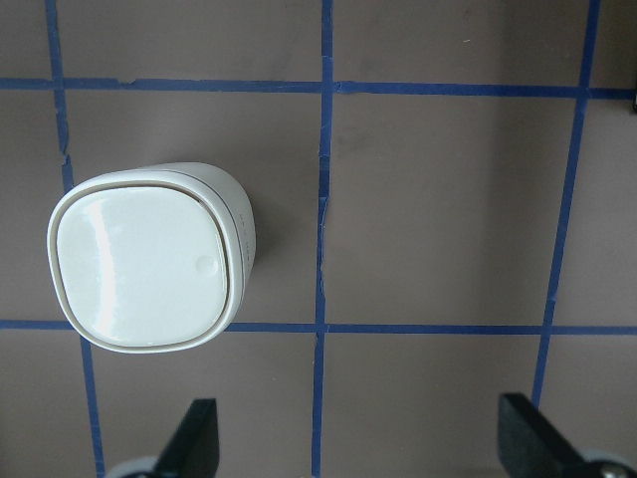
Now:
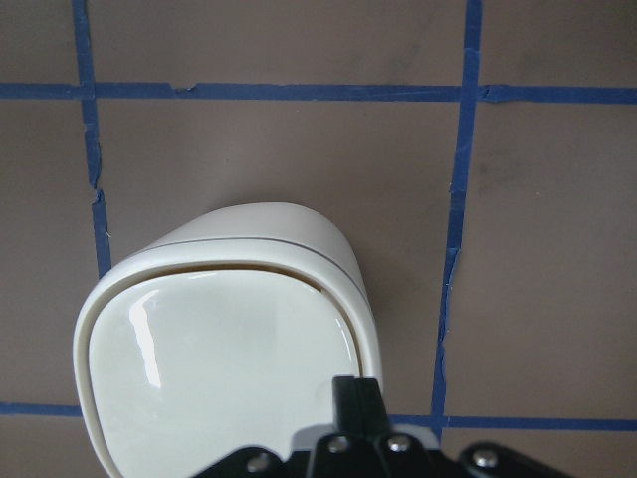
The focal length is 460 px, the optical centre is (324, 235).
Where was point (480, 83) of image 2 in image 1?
[334, 80]
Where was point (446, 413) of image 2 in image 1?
[326, 322]
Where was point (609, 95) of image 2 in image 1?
[423, 88]
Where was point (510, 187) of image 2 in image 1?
[360, 153]
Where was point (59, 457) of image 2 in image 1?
[37, 362]
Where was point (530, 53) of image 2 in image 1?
[367, 59]
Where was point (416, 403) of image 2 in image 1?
[304, 314]
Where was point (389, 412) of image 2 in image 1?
[284, 320]
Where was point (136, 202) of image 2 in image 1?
[94, 164]
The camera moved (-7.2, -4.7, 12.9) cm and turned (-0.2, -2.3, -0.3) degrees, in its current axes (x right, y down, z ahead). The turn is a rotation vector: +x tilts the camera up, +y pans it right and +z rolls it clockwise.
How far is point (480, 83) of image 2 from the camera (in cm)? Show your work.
Match in image 1: (334, 80)
Lens distortion: small
Without the rotation = (334, 80) rotated by (0.2, 2.3, 0.3) degrees = (353, 78)
Shift in x = 353 - 480 = -127 px
Pixels from centre = 353 - 324 = 29 px
Depth = (focal length × move right - pixels from centre × move ahead) / shift = (460 × (-7.2) - 29 × 12.9) / (-127) = (-3312 - 374.1) / (-127) = -3686.1 / (-127) = 29.0 cm
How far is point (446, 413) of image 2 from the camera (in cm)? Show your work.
Match in image 1: (326, 322)
Lens distortion: small
Without the rotation = (326, 322) rotated by (0.2, 2.3, 0.3) degrees = (344, 320)
Shift in x = 344 - 446 = -102 px
Pixels from centre = 344 - 324 = 20 px
Depth = (focal length × move right - pixels from centre × move ahead) / shift = (460 × (-7.2) - 20 × 12.9) / (-102) = (-3312 - 258) / (-102) = -3570 / (-102) = 35.0 cm
